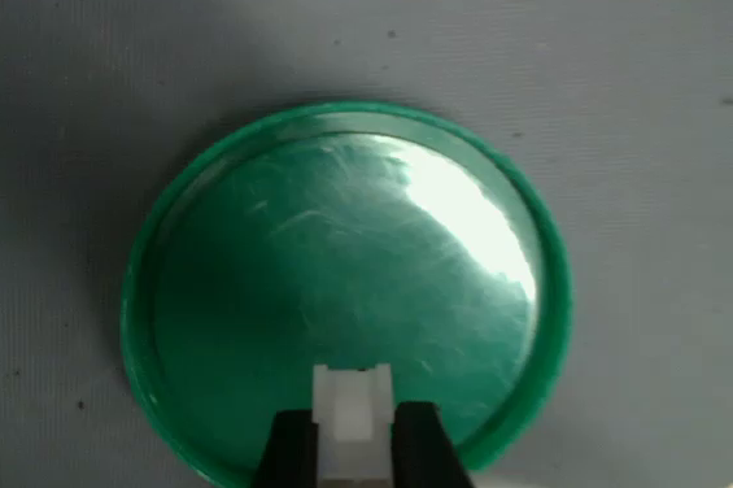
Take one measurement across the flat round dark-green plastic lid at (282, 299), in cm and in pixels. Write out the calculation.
Physical size ≈ 8.8 cm
Endpoints: (121, 317), (567, 268)
Apparent size = √((567 - 121)² + (317 - 268)²) = 449 px
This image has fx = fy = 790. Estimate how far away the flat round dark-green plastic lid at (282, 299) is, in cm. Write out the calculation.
Depth = focal length × physical size / apparent size = 790 × 8.8 / 449 = 15.5 cm
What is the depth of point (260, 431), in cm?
16.4
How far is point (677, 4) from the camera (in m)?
0.143
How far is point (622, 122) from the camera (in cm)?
14.9
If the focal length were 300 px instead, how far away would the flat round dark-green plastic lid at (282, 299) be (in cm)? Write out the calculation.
Depth = focal length × physical size / apparent size = 300 × 8.8 / 449 = 5.9 cm
